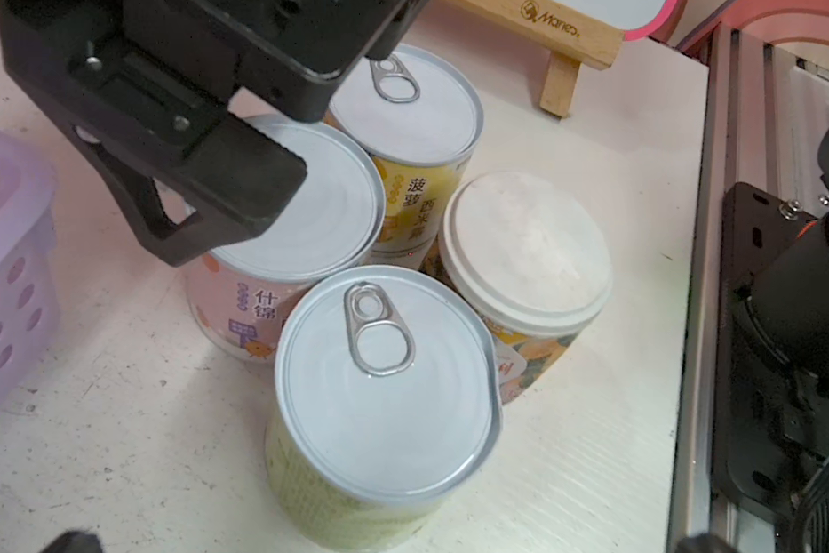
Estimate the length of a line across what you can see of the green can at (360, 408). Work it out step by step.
Physical size ≈ 7.0 cm
Edges: (274, 399), (501, 423)
Apparent size = √((501 - 274)² + (423 - 399)²) = 228 px
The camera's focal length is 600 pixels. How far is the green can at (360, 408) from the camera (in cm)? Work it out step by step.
Depth = focal length · physical size / apparent size = 600 · 7.0 / 228 = 18.4 cm
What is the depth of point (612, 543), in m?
0.233
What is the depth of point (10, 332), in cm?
19.1
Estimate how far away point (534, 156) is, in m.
0.355
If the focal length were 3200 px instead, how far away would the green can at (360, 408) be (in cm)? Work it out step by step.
Depth = focal length · physical size / apparent size = 3200 · 7.0 / 228 = 98.2 cm
